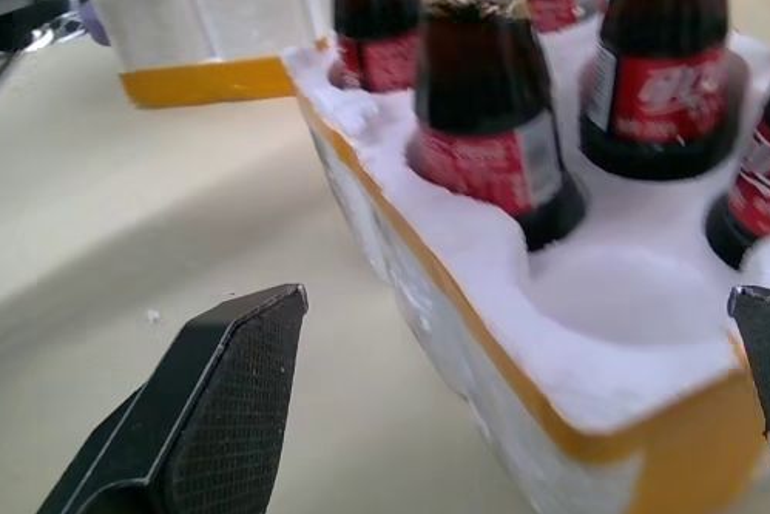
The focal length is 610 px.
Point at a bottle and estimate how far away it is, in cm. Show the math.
Location: (488, 138)
Edges: (416, 90), (543, 58)
Size in pixels = √((543 − 416)² + (90 − 58)²) = 131 px
Real size ≈ 4.3 cm
Distance = focal length × real size ÷ size in pixels = 610 × 4.3 ÷ 131 = 20.0 cm
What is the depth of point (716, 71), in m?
0.21
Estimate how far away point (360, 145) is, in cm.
23.1
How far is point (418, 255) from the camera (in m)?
0.20
